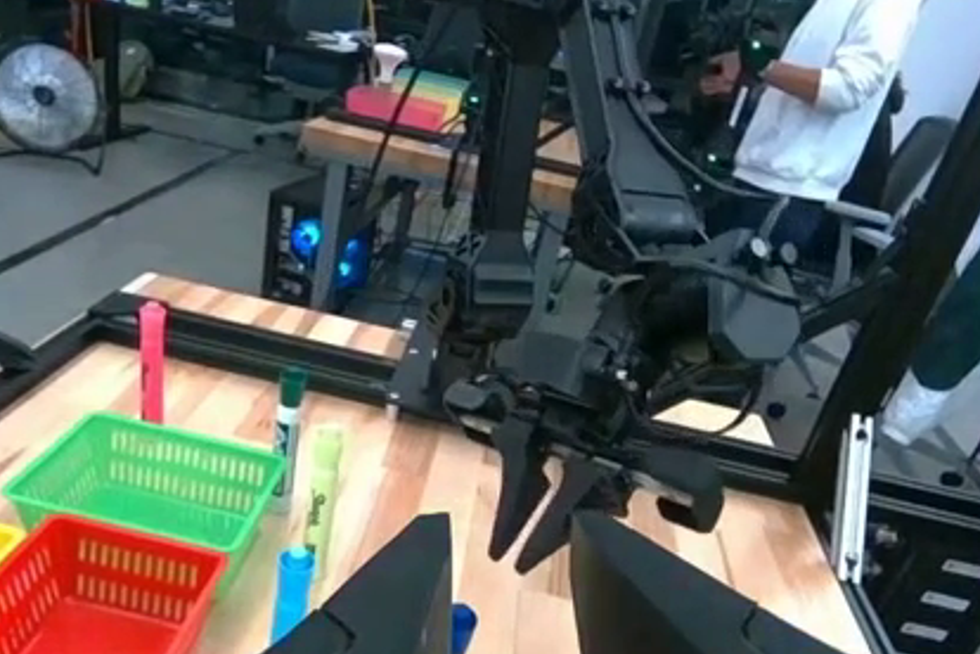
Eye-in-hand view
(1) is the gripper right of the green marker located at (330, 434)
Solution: yes
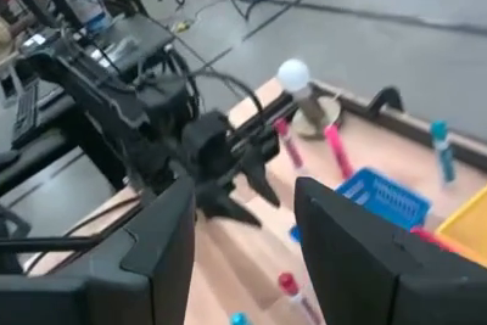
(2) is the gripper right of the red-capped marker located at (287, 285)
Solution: no
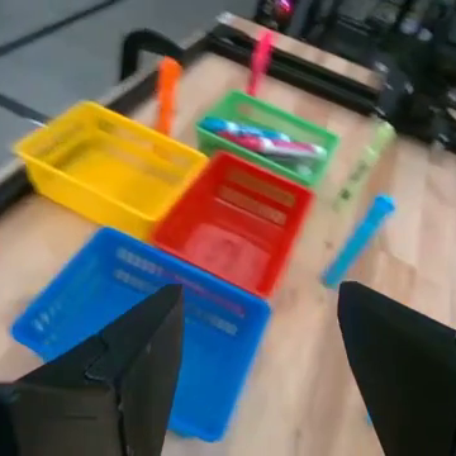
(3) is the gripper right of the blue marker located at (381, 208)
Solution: no
